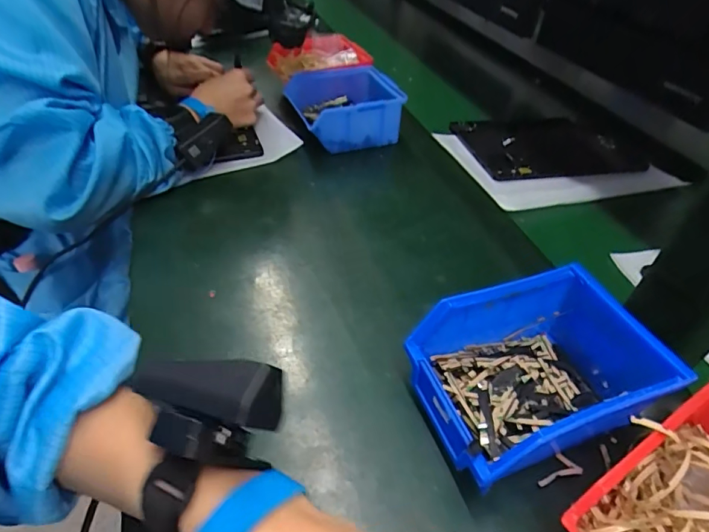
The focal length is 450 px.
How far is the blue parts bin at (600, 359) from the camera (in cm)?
30.5
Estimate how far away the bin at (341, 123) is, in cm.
61.2
